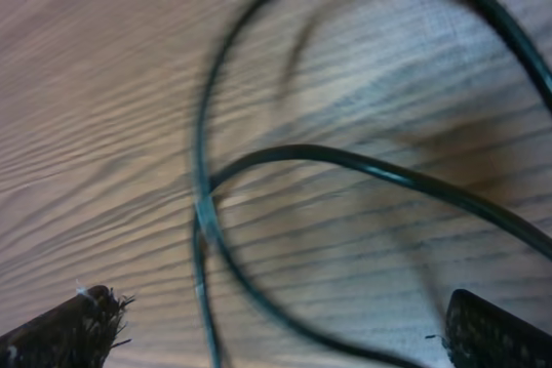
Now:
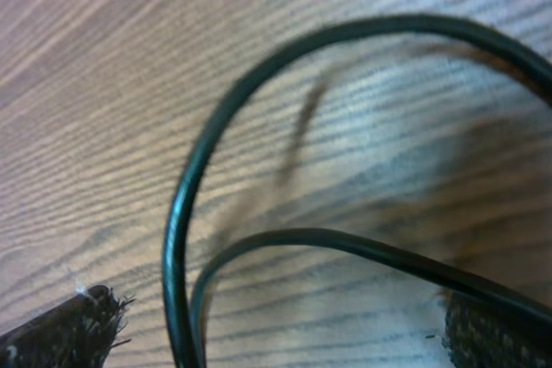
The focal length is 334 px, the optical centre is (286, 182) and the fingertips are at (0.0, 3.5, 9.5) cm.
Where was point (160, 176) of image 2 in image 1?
[169, 108]
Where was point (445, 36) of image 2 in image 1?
out of view
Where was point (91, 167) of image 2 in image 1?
[102, 103]
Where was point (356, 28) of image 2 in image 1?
out of view
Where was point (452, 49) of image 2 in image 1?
out of view
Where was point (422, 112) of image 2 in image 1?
[396, 41]
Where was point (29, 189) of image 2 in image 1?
[38, 127]
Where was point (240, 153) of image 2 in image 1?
[241, 83]
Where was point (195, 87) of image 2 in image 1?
[199, 23]
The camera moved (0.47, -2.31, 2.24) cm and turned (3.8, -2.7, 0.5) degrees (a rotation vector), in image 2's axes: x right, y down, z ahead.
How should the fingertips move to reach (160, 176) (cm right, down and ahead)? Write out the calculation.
In image 1: (169, 108)
Lens distortion: small
Without the rotation = (169, 108) rotated by (-3.8, 2.7, -0.5) degrees = (187, 133)
Disparity in y = 133 - 176 = -43 px
Pixels from centre = 133 - 182 = -49 px
Depth = (focal length · move down - pixels from centre · move ahead) / disparity = (334 · (-2.31) - (-49) · 2.24) / (-43) = (-771.54 - (-109.76)) / (-43) = -661.78 / (-43) = 15.4 cm
Right of the camera = (x - centre x) · depth / focal length = (160 - 286) · 15.4 / 334 = -5.8 cm
Down from the camera = (y - centre y) · depth / focal length = (176 - 182) · 15.4 / 334 = -0.3 cm
From the fingertips = (right, down, depth) - fingertips = (-5.8, -0.3, 15.4) - (0.0, 3.5, 9.5) = (-5.8, -3.8, 5.9) cm
Between the fingers? no
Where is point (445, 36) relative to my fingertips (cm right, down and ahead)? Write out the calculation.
In image 1: out of view, so can't triangulate
Depth ≈ 9.5 cm
Right of the camera = (x - centre x) · depth / focal length = (445 - 286) · 9.5 / 334 = 4.5 cm
Down from the camera = (y - centre y) · depth / focal length = (36 - 182) · 9.5 / 334 = -4.2 cm
From the fingertips = (right, down, depth) - fingertips = (4.5, -4.2, 9.5) - (0.0, 3.5, 9.5) = (4.5, -7.7, 0.0) cm
Between the fingers? no
